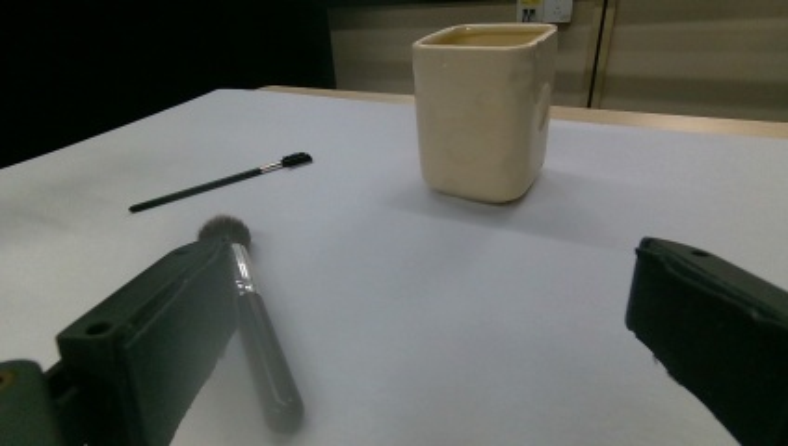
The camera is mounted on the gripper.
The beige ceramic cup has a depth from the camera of 24.5 cm.
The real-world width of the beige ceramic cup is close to 8.9 cm.
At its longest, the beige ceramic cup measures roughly 13.4 cm.
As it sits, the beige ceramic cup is 11.0 cm tall.
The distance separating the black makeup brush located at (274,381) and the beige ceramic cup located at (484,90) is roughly 19.6 cm.
